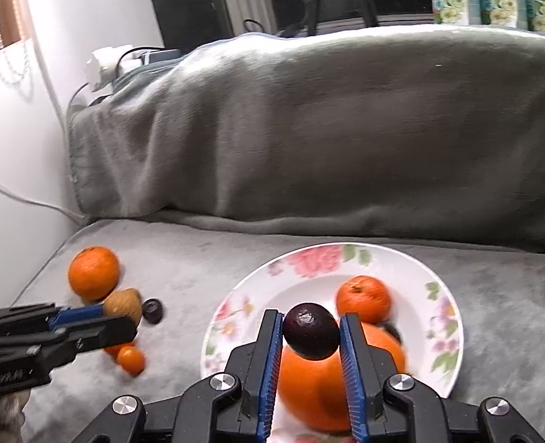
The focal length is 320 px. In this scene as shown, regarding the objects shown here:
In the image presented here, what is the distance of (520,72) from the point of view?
0.16 meters

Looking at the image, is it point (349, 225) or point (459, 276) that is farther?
point (349, 225)

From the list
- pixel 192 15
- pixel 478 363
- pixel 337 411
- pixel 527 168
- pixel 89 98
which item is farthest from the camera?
pixel 192 15

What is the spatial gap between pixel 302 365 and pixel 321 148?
0.633ft

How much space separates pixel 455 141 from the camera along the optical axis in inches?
8.86

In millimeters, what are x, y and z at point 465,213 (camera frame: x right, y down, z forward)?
(175, -9, 255)

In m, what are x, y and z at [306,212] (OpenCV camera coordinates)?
(0.037, -0.010, 0.347)

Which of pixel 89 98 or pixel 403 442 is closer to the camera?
pixel 403 442

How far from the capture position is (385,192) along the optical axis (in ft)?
0.95

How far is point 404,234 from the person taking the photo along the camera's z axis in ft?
0.99

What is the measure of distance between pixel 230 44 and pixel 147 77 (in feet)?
0.40

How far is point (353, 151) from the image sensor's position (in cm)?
27.3

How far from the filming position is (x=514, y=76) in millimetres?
169

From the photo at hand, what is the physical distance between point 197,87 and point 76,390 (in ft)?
1.09

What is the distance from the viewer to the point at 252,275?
0.27 m

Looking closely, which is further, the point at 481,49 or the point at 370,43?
the point at 370,43

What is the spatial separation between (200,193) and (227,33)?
0.83 m

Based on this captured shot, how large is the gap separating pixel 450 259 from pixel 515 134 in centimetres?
12.7

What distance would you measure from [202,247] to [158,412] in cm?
31.8

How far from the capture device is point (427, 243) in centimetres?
28.8

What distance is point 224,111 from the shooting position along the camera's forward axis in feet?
1.04

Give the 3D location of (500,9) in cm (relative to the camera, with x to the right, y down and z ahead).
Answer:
(26.7, -27.1, 25.3)

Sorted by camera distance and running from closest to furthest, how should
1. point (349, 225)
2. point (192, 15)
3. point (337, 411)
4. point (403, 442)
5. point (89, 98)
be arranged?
1. point (403, 442)
2. point (337, 411)
3. point (349, 225)
4. point (89, 98)
5. point (192, 15)
